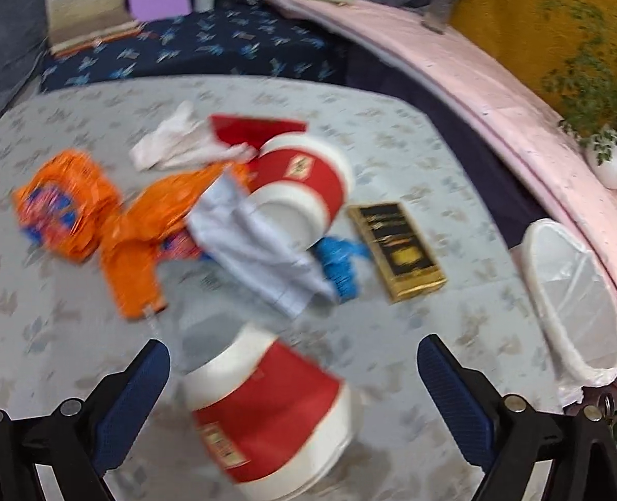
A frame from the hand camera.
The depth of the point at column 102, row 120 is 29.4 cm.
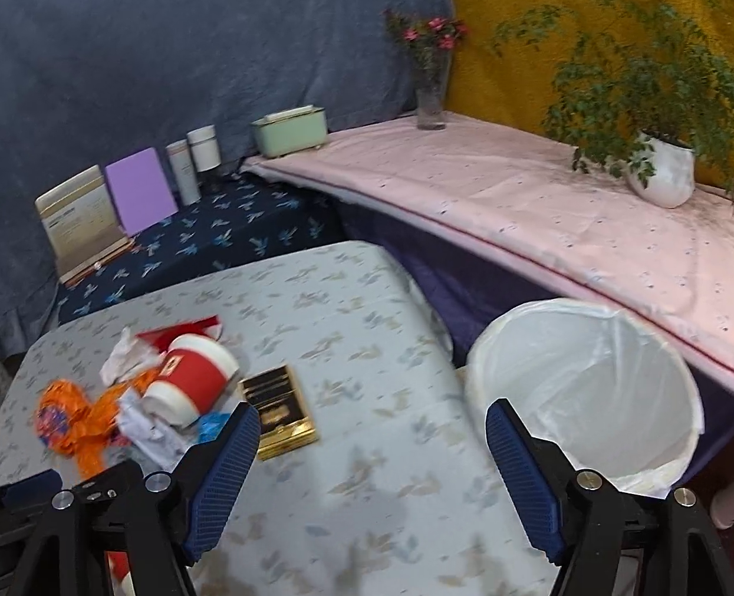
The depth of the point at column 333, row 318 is 42.0 cm.
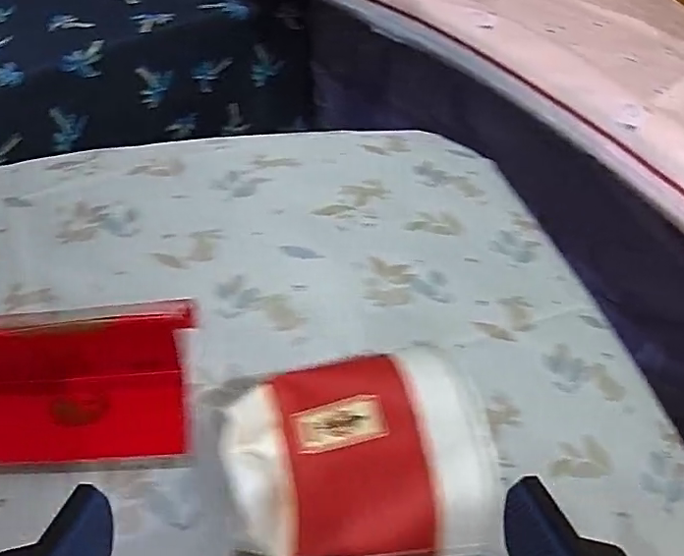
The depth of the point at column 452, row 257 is 32.2 cm.
